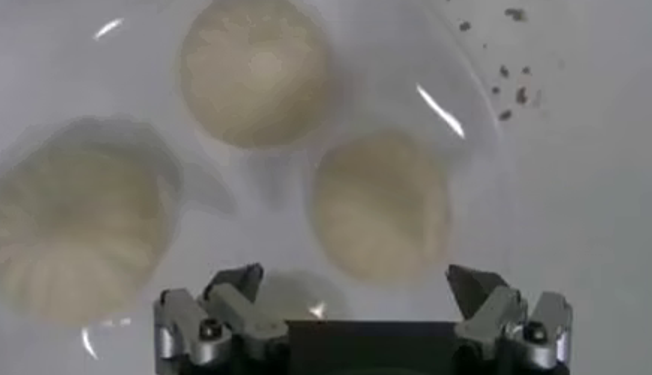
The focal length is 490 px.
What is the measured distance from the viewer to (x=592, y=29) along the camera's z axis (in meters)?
0.342

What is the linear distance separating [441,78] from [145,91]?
6.82 inches

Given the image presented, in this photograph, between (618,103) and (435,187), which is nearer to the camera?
(435,187)

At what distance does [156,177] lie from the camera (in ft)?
0.866

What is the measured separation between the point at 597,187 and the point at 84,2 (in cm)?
34.1

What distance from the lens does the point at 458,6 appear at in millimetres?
315

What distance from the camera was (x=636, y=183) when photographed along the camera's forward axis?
34.9 centimetres

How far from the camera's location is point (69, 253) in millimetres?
206

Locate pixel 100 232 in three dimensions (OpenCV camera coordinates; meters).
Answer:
(-0.096, 0.019, 0.212)

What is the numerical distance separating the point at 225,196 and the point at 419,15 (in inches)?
6.49

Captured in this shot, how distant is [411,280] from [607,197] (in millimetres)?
160

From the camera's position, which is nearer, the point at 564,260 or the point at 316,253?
the point at 316,253

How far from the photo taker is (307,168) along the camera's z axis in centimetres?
28.5

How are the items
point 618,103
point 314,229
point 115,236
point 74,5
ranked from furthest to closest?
point 618,103 → point 314,229 → point 74,5 → point 115,236

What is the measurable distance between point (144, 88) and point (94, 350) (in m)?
0.138

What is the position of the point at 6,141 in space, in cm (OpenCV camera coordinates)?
(-15.6, -2.3, 23.9)

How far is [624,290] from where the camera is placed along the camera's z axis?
345 mm

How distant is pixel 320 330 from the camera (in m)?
0.164

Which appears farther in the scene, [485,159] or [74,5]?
[485,159]

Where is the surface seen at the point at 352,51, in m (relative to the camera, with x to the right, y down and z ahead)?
(0.016, -0.081, 0.286)

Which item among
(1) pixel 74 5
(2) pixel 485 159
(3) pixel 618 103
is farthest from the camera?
(3) pixel 618 103

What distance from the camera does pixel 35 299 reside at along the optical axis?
8.23 inches

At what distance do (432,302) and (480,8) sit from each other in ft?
0.640
